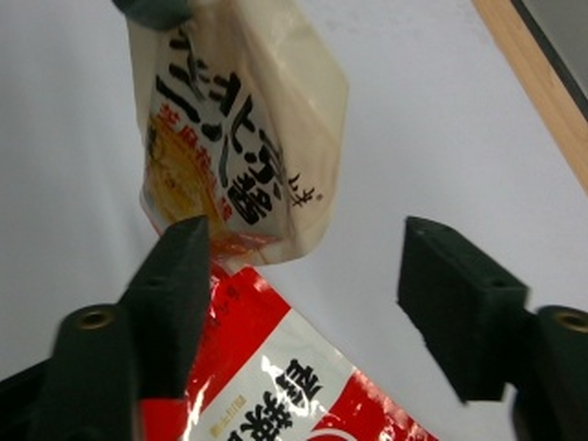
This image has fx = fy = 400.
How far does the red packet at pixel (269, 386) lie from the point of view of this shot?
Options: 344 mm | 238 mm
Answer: 238 mm
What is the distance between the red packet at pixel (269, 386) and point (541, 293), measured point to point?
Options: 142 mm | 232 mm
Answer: 232 mm
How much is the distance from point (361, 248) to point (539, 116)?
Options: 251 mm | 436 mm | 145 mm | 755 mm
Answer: 251 mm
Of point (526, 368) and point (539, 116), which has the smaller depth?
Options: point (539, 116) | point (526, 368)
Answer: point (526, 368)
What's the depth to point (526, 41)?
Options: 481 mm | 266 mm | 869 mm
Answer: 481 mm
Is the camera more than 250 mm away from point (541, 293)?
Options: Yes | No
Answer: Yes
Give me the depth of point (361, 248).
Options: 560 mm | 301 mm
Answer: 301 mm
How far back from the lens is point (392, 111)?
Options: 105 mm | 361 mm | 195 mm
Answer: 361 mm
